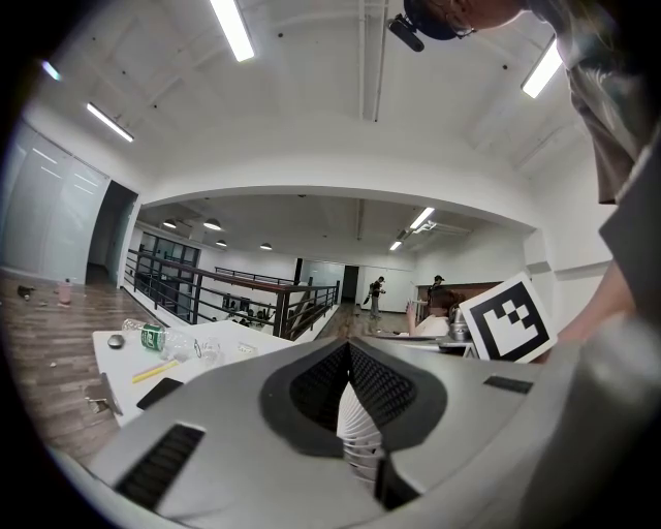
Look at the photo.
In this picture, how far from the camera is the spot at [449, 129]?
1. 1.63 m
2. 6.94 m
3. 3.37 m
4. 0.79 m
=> 1. 1.63 m
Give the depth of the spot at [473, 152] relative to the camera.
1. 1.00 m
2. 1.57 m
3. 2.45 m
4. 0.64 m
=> 2. 1.57 m
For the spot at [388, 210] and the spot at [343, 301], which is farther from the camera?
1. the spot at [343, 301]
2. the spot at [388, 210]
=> 1. the spot at [343, 301]
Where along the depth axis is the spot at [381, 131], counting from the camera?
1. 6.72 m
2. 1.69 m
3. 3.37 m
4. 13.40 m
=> 2. 1.69 m
